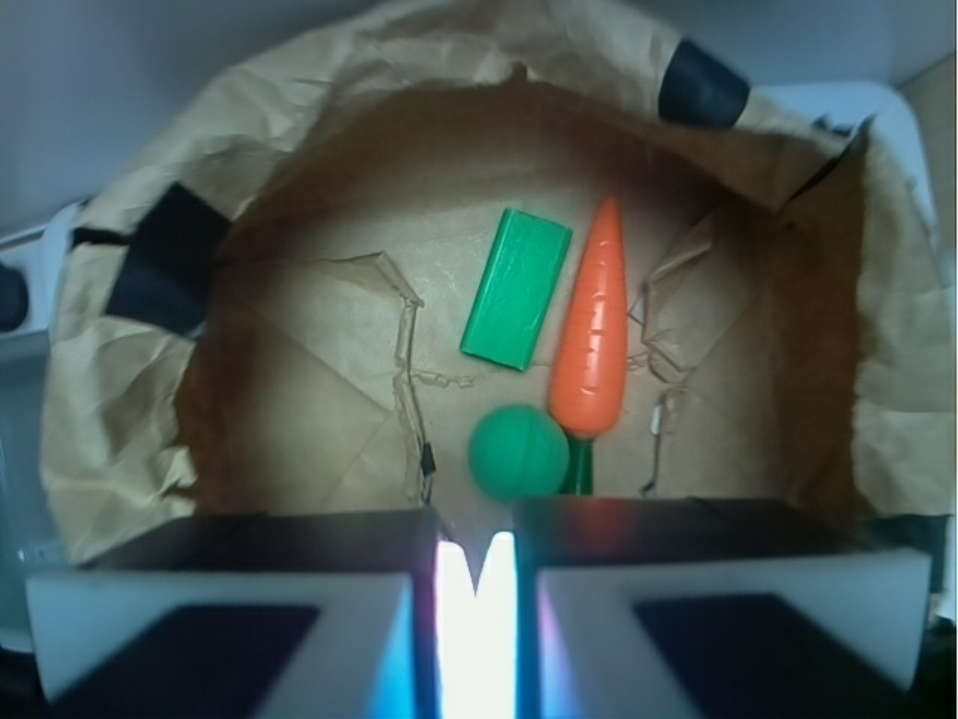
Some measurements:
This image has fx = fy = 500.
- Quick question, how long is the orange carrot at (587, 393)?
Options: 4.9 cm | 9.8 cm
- 9.8 cm
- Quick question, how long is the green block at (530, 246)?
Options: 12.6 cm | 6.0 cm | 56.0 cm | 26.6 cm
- 6.0 cm
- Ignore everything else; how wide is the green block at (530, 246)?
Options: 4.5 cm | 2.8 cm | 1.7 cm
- 2.8 cm
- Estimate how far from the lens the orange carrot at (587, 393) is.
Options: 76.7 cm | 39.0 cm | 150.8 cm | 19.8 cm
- 19.8 cm
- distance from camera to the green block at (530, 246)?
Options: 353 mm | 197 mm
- 197 mm
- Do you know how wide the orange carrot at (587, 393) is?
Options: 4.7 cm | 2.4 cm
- 2.4 cm
